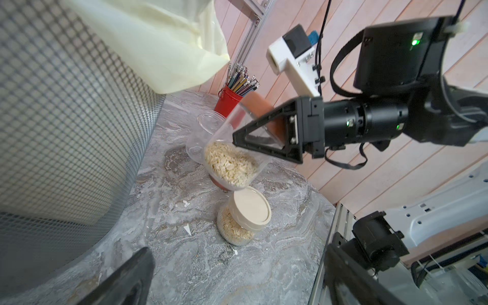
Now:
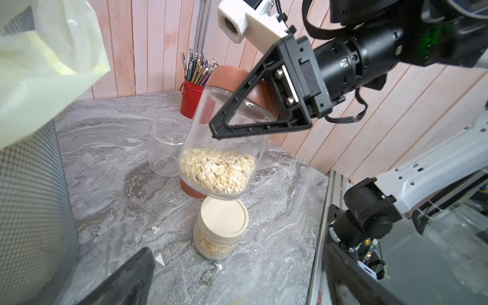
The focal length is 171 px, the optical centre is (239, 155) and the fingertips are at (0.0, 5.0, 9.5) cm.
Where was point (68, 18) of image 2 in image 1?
[213, 19]
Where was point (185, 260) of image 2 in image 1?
[207, 237]
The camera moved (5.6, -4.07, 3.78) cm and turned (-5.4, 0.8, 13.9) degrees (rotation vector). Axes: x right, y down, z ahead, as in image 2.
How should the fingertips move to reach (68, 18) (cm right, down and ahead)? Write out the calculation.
Same point in image 1: (213, 19)
Lens distortion: small
Corrected for the turn = (213, 19) rotated by (5.4, -0.8, -13.9) degrees = (172, 2)
Shift in x = 172 - 68 = 104 px
Pixels from centre = 172 - 239 = -67 px
Depth = (focal length × move right - pixels from centre × move ahead) / shift = (171 × 5.6 - (-67) × 3.78) / 104 = (957.6 - (-253.26)) / 104 = 1210.86 / 104 = 11.6 cm
Right of the camera ≈ -11.6 cm
Down from the camera ≈ -8.8 cm
Offset = (right, down, depth) - fingertips = (-11.6, -8.8, 11.6) - (0.0, 5.0, 9.5) = (-11.6, -13.8, 2.1) cm
Between the fingers? no
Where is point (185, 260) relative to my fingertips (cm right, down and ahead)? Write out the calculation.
Same point in image 1: (207, 237)
Lens distortion: small
Corrected for the turn = (207, 237) rotated by (5.4, -0.8, -13.9) degrees = (224, 224)
Shift in x = 224 - 185 = 39 px
Pixels from centre = 224 - 239 = -15 px
Depth = (focal length × move right - pixels from centre × move ahead) / shift = (171 × 5.6 - (-15) × 3.78) / 39 = (957.6 - (-56.7)) / 39 = 1014.3 / 39 = 26.0 cm
Right of the camera ≈ -8.2 cm
Down from the camera ≈ 15.0 cm
Offset = (right, down, depth) - fingertips = (-8.2, 15.0, 26.0) - (0.0, 5.0, 9.5) = (-8.2, 10.0, 16.5) cm
Between the fingers? no
